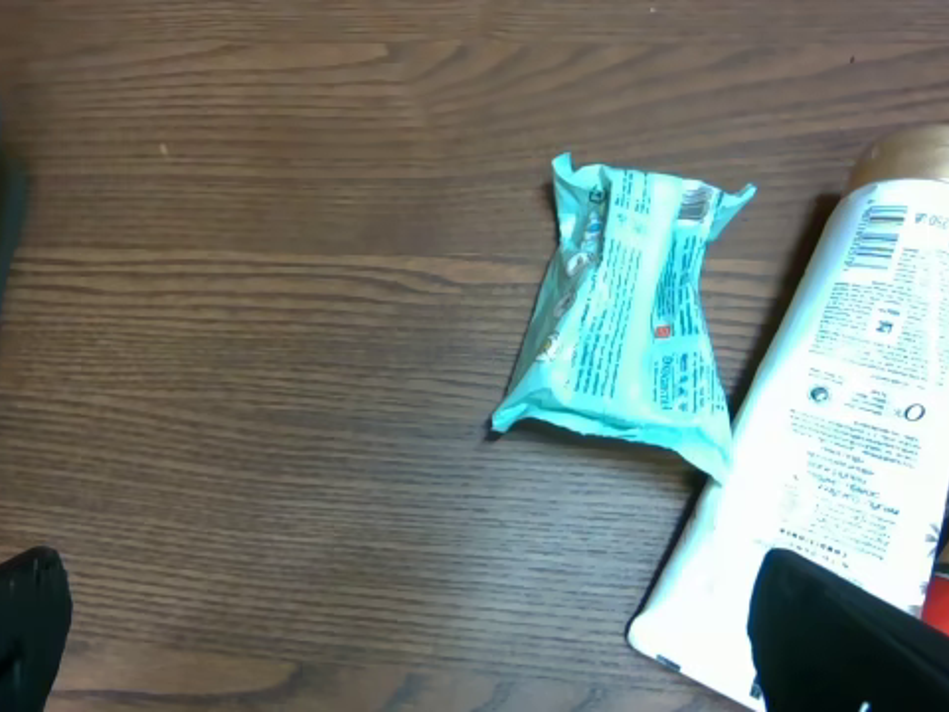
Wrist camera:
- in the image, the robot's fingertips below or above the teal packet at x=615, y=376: below
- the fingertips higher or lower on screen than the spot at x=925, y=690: higher
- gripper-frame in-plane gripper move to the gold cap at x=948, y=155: 19 cm right and 4 cm up
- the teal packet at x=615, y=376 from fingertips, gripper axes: 7 cm right, 3 cm down and 13 cm forward
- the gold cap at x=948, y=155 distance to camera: 22 cm
